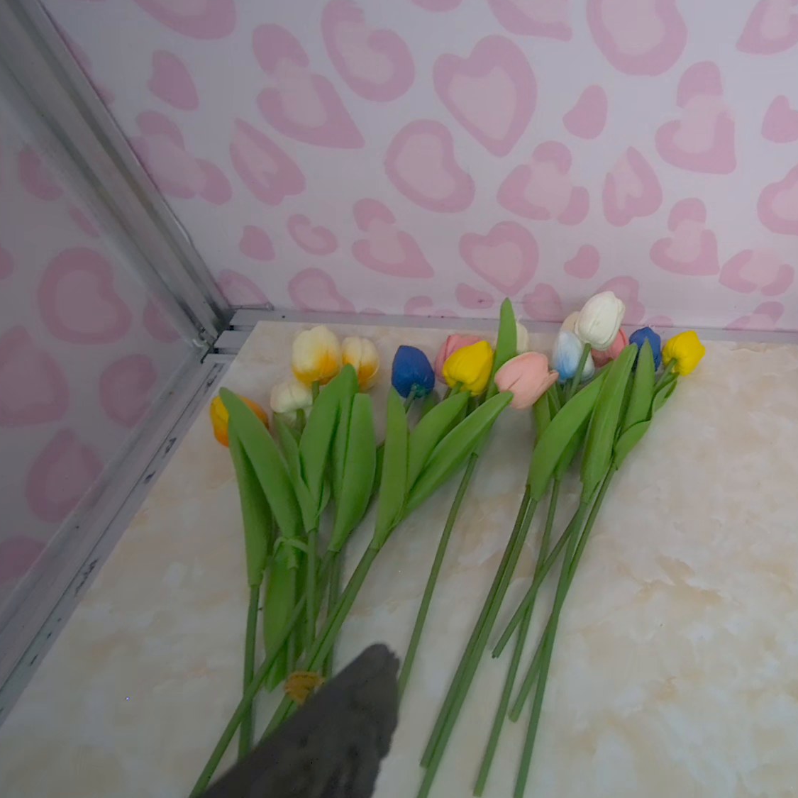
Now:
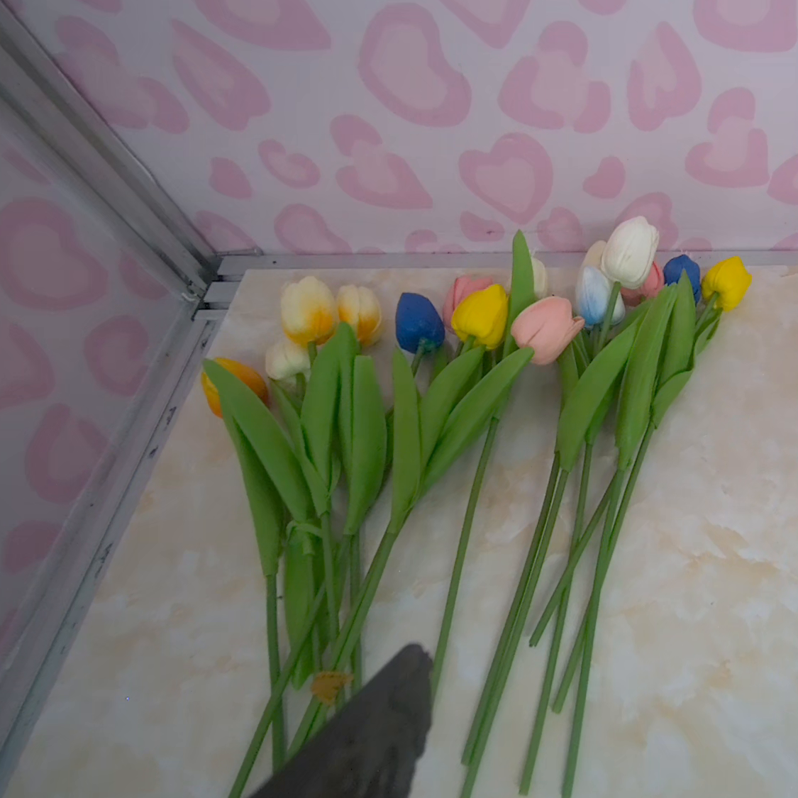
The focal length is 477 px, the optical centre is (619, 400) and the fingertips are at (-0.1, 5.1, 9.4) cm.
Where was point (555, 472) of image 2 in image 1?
[525, 502]
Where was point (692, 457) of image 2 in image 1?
[648, 497]
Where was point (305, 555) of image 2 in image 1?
[289, 568]
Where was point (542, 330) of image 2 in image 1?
[521, 379]
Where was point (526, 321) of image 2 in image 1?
[508, 371]
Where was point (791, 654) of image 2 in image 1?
[730, 672]
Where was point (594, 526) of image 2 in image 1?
[557, 553]
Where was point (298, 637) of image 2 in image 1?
[275, 644]
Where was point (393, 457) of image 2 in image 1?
[380, 483]
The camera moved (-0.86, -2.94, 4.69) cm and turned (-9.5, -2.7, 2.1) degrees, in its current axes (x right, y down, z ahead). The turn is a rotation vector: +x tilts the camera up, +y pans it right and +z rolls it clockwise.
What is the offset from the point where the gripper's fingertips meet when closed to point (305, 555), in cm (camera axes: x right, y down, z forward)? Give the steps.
Match in image 1: (289, 568)
Lens distortion: small
Corrected for the turn = (289, 568) rotated by (9.5, 2.7, -2.1) degrees = (339, 490)
Disparity in y = 490 - 555 = -65 px
Pixels from centre = 490 - 400 = 90 px
Depth = (focal length × move down - pixels from centre × move ahead) / disparity = (477 × (-2.94) - 90 × 4.69) / (-65) = (-1402.38 - 422.1) / (-65) = -1824.48 / (-65) = 28.1 cm
Right of the camera ≈ -18.5 cm
Down from the camera ≈ 8.5 cm
Offset = (right, down, depth) - fingertips = (-18.5, 8.5, 28.1) - (-0.1, 5.1, 9.4) = (-18.4, 3.4, 18.7) cm
Between the fingers? no
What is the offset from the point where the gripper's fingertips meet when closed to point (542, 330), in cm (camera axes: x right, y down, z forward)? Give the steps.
Match in image 1: (521, 379)
Lens distortion: small, but non-square pixels can throw off triangulation
Estimated depth ≈ 30.4 cm
Right of the camera ≈ -4.9 cm
Down from the camera ≈ -4.1 cm
Offset = (right, down, depth) - fingertips = (-4.9, -4.1, 30.4) - (-0.1, 5.1, 9.4) = (-4.8, -9.2, 21.0) cm
Between the fingers? no
